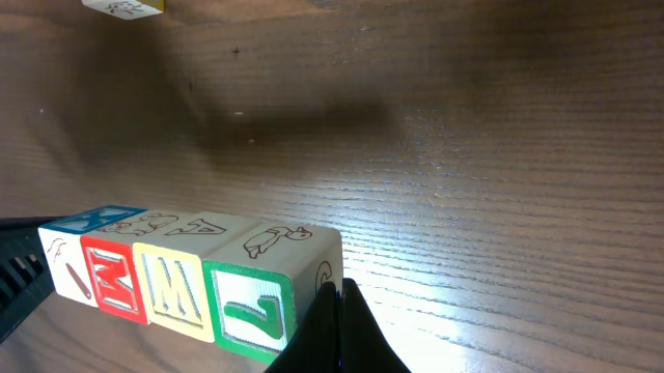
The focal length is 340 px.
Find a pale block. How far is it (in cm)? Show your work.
Pixel: (167, 258)
Endpoints: (160, 325), (206, 212)
Span in the image = √((206 - 160)² + (325 - 212)²) = 122 px
Physical span ≈ 4.0 cm
Depth = focal length · physical span / span in the image = 340 · 4.0 / 122 = 11.1 cm
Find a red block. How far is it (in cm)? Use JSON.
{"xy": [109, 258], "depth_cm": 11.4}
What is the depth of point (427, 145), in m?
0.17
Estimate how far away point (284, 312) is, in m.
0.09
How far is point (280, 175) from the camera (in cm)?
19.8
